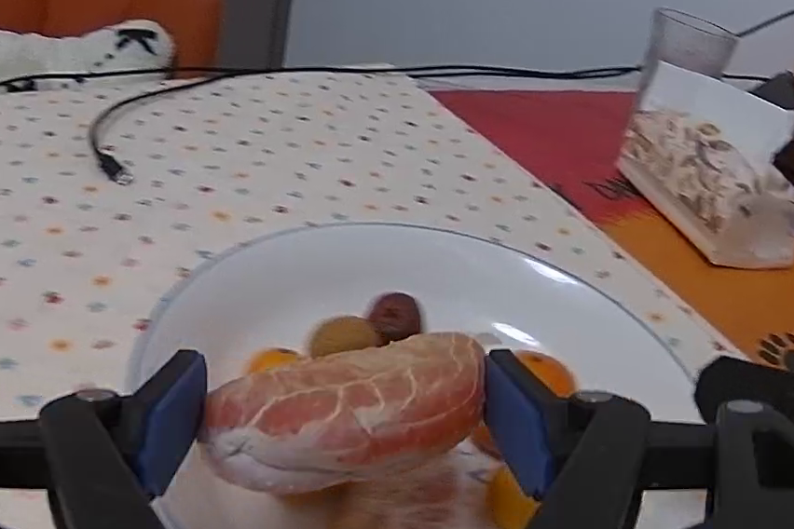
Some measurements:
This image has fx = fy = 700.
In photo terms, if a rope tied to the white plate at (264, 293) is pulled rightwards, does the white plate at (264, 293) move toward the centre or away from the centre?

toward the centre

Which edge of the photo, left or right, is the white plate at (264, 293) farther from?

right

